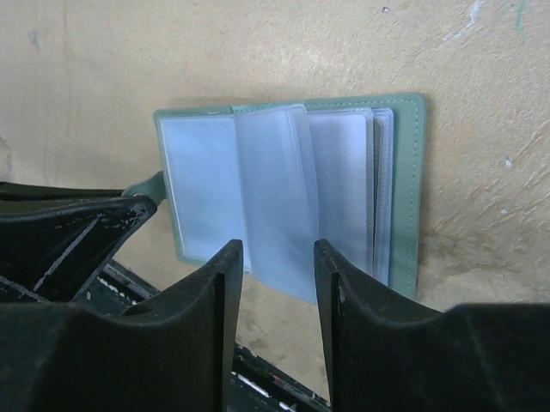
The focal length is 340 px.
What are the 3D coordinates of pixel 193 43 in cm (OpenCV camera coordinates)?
(-5.1, -9.8, 19.6)

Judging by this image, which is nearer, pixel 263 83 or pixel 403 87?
pixel 403 87

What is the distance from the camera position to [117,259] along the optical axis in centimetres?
31.4

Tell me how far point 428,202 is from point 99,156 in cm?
25.8

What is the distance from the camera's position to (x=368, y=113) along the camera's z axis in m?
0.143

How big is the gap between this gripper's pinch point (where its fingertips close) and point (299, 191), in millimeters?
27

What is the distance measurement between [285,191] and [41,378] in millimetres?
135

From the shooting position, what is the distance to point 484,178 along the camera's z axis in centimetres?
13.7

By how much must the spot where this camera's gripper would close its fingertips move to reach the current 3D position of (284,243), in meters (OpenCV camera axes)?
(0.003, 0.001, 0.023)

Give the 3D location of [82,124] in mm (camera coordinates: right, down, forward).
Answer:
(-167, -72, 281)

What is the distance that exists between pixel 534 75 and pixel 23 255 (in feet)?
0.799

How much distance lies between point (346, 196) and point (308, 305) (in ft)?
0.273

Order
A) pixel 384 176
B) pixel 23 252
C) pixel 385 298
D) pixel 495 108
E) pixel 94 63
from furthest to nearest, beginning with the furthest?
1. pixel 94 63
2. pixel 23 252
3. pixel 384 176
4. pixel 495 108
5. pixel 385 298

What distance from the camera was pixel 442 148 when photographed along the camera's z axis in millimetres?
143

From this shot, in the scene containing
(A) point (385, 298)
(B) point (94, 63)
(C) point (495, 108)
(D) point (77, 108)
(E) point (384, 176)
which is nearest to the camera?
(A) point (385, 298)

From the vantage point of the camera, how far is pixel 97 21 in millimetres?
235

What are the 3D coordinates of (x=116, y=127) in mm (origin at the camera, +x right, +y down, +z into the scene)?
(-126, -64, 258)

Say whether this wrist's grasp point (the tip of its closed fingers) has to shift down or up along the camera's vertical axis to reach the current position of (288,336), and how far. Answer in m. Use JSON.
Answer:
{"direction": "down", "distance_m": 0.067}

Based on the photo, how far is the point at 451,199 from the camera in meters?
0.146

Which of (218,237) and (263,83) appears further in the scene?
(218,237)

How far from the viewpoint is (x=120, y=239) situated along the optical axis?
21.1 cm

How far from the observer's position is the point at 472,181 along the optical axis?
0.459ft

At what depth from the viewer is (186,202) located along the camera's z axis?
0.209 metres

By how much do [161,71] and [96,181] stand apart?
0.133 m

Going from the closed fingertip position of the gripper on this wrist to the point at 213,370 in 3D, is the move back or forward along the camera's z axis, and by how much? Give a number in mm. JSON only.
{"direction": "back", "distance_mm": 67}

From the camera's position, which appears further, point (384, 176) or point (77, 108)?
point (77, 108)

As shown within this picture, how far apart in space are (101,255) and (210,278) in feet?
0.461
